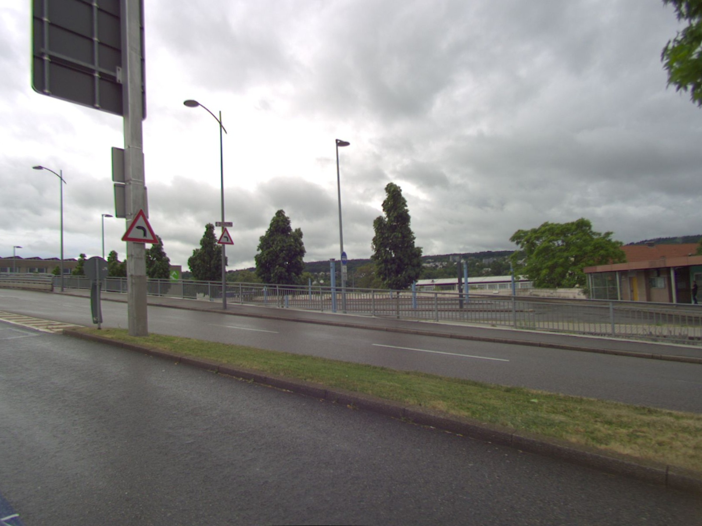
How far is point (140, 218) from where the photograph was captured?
360 inches

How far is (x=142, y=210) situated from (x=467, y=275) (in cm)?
4359

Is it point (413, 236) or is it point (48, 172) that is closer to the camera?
point (413, 236)

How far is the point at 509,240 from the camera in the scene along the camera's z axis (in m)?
55.2

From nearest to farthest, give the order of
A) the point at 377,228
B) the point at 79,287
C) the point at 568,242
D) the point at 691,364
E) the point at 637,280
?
the point at 691,364, the point at 377,228, the point at 79,287, the point at 637,280, the point at 568,242

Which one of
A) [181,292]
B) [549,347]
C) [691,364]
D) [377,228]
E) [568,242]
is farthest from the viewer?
[568,242]

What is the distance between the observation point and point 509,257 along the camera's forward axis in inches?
2109

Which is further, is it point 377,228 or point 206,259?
point 206,259

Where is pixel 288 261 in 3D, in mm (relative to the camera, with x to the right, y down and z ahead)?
(-2946, -51, 20132)

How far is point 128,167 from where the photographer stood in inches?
357

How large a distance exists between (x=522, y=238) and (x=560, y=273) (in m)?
9.42

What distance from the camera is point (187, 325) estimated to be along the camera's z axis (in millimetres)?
13506

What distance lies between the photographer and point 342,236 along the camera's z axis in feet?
62.7

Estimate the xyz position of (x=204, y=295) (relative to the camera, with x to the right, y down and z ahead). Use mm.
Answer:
(-7916, 1711, 23078)

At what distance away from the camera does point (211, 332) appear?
38.5ft

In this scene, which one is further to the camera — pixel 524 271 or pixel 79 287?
pixel 524 271

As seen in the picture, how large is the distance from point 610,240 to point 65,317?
51542mm

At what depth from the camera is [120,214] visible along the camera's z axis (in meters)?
9.16

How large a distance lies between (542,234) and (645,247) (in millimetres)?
44758

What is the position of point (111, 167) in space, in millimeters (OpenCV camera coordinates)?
(-5125, -1985, 9031)

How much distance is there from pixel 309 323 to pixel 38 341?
322 inches

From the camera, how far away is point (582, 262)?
56376mm

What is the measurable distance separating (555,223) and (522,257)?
203 inches
